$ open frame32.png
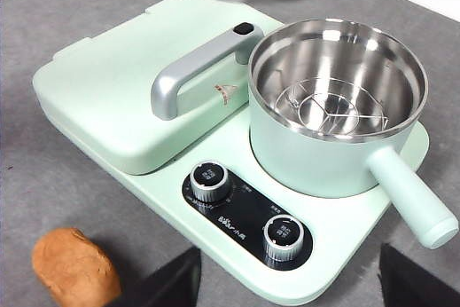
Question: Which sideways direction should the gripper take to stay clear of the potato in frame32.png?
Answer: Right.

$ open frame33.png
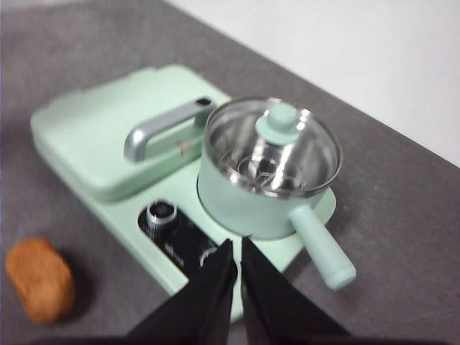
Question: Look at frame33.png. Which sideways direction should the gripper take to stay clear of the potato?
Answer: Right.

